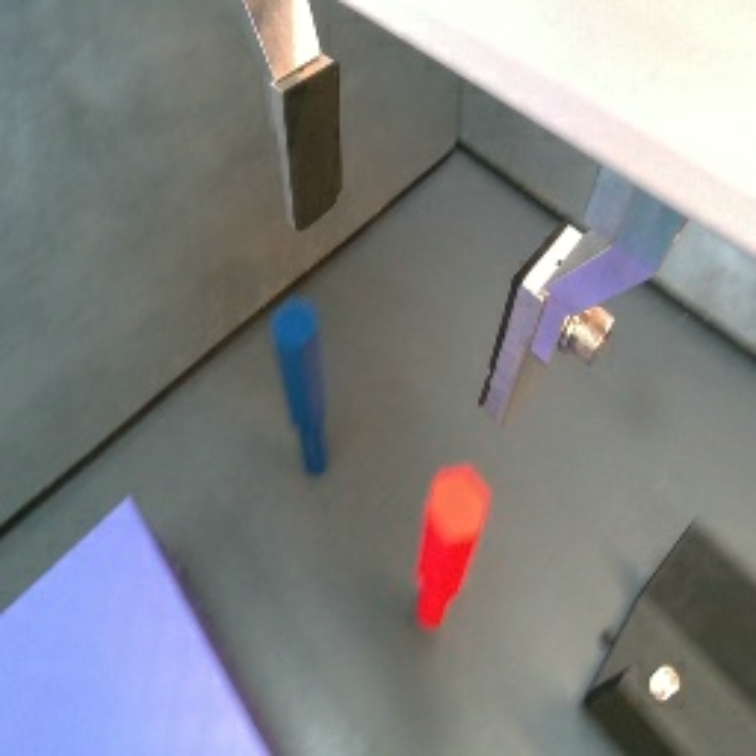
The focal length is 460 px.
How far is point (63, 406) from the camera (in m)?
0.28
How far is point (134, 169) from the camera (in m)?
0.29
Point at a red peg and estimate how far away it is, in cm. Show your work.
Position in the image: (459, 503)
Endpoints: (423, 540), (472, 552)
Apparent size = √((472 - 423)² + (552 - 540)²) = 50 px
Physical size ≈ 1.9 cm
Distance from the camera = focal length · physical size / apparent size = 460 · 1.9 / 50 = 17.5 cm
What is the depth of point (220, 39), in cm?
31.8
